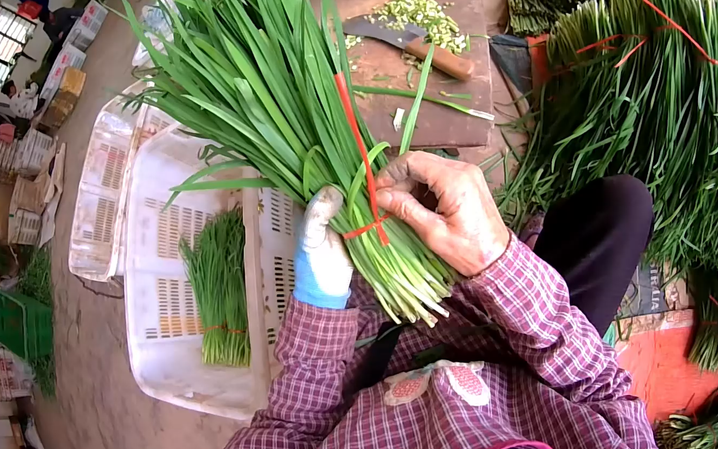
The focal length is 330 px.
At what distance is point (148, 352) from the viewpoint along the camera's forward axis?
27.52 inches

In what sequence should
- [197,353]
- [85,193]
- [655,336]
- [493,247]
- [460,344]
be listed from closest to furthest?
1. [493,247]
2. [460,344]
3. [655,336]
4. [197,353]
5. [85,193]

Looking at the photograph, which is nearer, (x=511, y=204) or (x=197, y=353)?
(x=511, y=204)

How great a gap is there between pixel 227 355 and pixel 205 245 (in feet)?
1.114

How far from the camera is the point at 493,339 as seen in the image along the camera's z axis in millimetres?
374

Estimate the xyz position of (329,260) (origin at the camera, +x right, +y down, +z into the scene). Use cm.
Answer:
(-2.8, 3.5, 31.8)

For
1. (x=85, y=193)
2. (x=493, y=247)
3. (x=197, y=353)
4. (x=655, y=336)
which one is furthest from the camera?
(x=85, y=193)

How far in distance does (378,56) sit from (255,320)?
1.618 ft

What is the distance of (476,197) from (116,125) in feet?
4.730

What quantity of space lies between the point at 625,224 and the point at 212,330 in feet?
3.189

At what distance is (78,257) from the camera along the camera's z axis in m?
0.933

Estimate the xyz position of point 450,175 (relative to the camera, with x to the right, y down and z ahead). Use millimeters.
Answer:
(67, -36, 235)

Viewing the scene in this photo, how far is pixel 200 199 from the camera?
3.296ft

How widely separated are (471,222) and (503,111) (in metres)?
0.676

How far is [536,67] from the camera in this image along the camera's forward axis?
29.01 inches

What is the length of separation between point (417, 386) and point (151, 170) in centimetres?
90.9

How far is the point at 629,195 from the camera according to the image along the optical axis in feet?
0.923

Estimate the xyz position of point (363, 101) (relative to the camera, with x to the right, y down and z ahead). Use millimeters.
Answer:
(7, -190, 489)

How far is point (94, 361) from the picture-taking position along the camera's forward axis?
129.4cm

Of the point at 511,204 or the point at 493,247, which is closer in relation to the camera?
the point at 493,247

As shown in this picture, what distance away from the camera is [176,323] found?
83.1cm

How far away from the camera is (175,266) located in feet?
2.845
